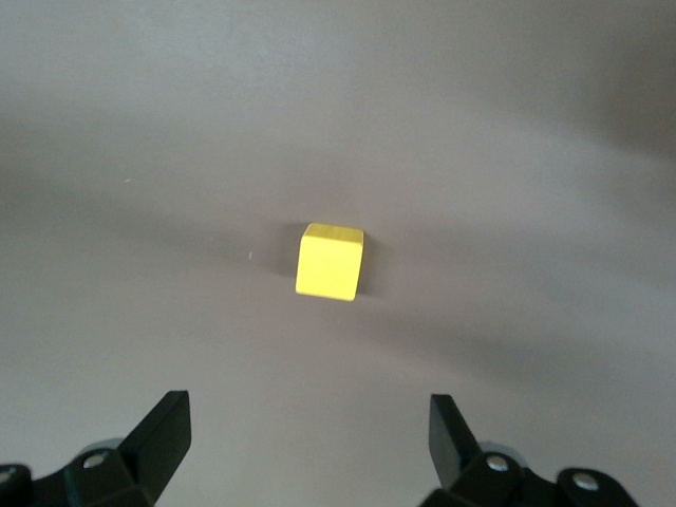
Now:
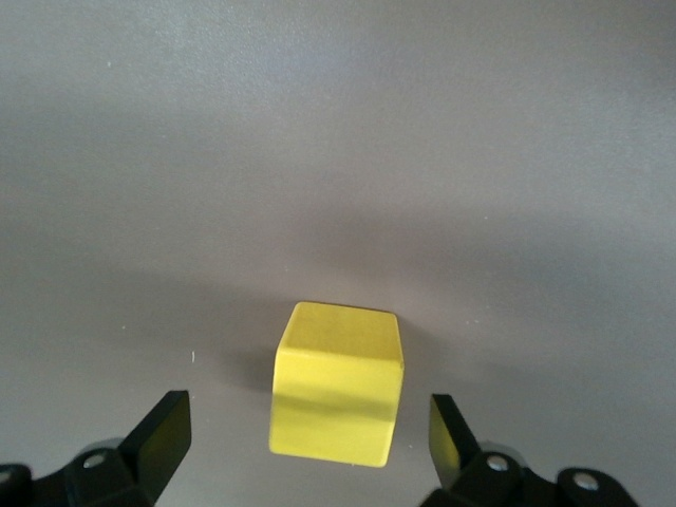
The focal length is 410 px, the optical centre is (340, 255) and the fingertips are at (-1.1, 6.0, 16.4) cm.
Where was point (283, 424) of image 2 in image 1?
[303, 276]
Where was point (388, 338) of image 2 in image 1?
[357, 236]
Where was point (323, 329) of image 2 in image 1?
[323, 231]
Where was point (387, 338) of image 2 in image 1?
[356, 236]
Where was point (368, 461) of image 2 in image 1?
[345, 296]
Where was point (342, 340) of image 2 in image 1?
[333, 235]
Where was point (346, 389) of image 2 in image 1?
[335, 257]
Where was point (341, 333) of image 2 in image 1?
[333, 233]
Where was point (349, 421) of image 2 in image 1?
[335, 275]
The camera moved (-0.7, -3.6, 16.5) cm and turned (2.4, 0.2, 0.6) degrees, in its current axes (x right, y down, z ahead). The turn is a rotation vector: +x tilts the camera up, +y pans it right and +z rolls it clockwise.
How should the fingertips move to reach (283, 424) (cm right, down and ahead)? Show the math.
Same point in image 1: (303, 276)
Lens distortion: small
Without the rotation = (303, 276) rotated by (-2.4, -0.2, -0.6) degrees = (302, 294)
Disparity in y = 294 - 424 = -130 px
Pixels from centre = 294 - 255 = 39 px
Depth = (focal length × move down - pixels from centre × move ahead) / disparity = (410 × (-3.6) - 39 × 16.5) / (-130) = (-1476 - 643.5) / (-130) = -2119.5 / (-130) = 16.3 cm
Right of the camera = (x - centre x) × depth / focal length = (283 - 340) × 16.3 / 410 = -2.3 cm
Down from the camera = (y - centre y) × depth / focal length = (424 - 255) × 16.3 / 410 = 6.7 cm
From the fingertips = (right, down, depth) - fingertips = (-2.3, 6.7, 16.3) - (-1.1, 6.0, 16.4) = (-1.2, 0.7, -0.1) cm
Between the fingers? yes
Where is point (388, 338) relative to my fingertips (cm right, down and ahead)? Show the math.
Same point in image 1: (357, 236)
Lens distortion: small
Without the rotation = (357, 236) rotated by (-2.4, -0.2, -0.6) degrees = (355, 253)
Disparity in y = 253 - 338 = -85 px
Pixels from centre = 253 - 255 = -2 px
Depth = (focal length × move down - pixels from centre × move ahead) / disparity = (410 × (-3.6) - (-2) × 16.5) / (-85) = (-1476 - (-33)) / (-85) = -1443 / (-85) = 17.0 cm
Right of the camera = (x - centre x) × depth / focal length = (388 - 340) × 17.0 / 410 = 2.0 cm
Down from the camera = (y - centre y) × depth / focal length = (338 - 255) × 17.0 / 410 = 3.4 cm
From the fingertips = (right, down, depth) - fingertips = (2.0, 3.4, 17.0) - (-1.1, 6.0, 16.4) = (3.1, -2.6, 0.6) cm
Between the fingers? no
